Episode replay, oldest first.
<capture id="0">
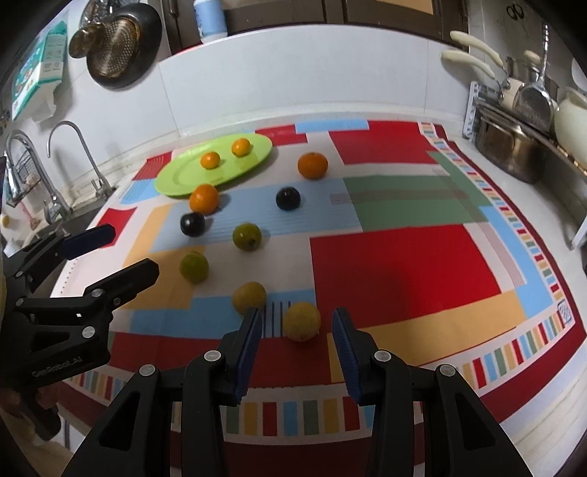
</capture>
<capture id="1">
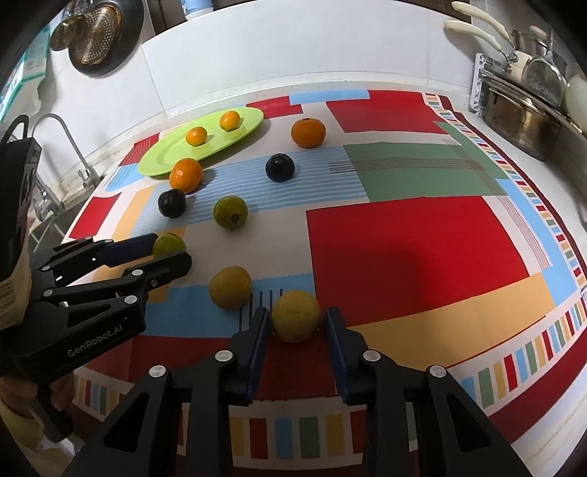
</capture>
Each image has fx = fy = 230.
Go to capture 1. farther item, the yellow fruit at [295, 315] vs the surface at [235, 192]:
The surface at [235, 192]
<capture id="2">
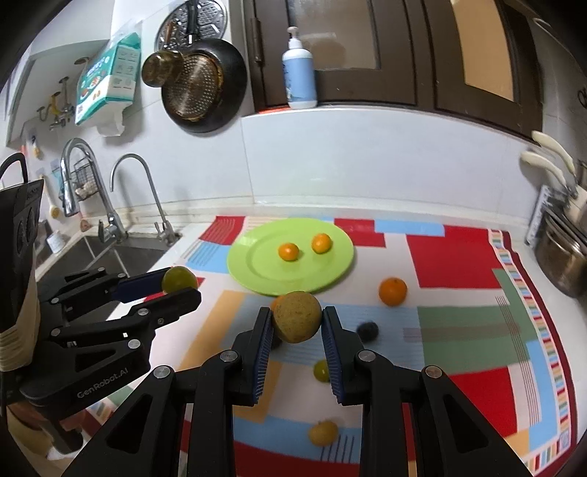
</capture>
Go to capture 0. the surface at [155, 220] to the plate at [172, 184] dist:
0.082 meters
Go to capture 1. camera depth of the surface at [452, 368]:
0.095 meters
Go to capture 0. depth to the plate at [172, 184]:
0.327 meters
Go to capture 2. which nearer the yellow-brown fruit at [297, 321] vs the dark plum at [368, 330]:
The yellow-brown fruit
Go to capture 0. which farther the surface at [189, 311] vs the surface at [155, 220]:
The surface at [155, 220]
